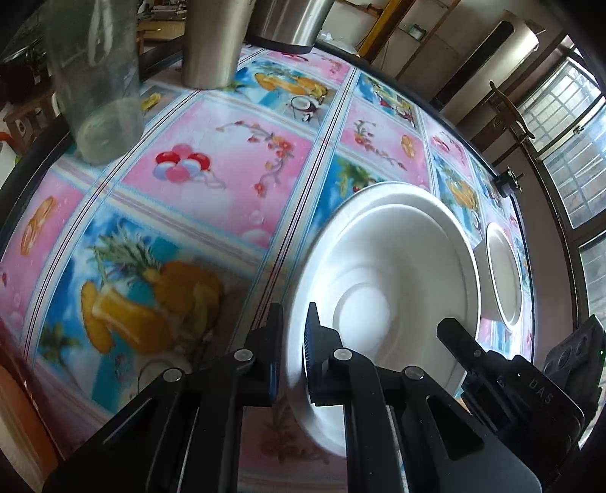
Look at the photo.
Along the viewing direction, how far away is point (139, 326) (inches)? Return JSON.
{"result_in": 4.4}

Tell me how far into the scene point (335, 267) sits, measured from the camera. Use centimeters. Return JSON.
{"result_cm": 14.4}

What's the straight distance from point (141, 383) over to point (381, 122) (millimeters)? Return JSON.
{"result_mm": 374}

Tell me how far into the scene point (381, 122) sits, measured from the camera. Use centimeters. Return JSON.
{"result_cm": 27.3}

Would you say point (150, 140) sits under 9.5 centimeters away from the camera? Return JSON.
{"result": false}

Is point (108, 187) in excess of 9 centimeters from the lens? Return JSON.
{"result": true}

